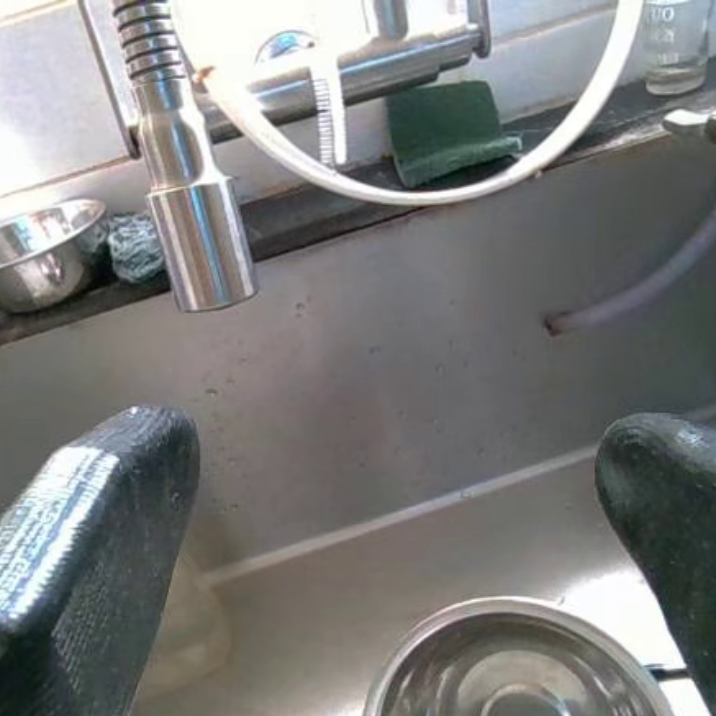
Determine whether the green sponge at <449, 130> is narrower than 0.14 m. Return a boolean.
true
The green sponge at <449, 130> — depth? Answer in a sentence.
Measured from the camera, the green sponge at <449, 130> is 359 mm away.
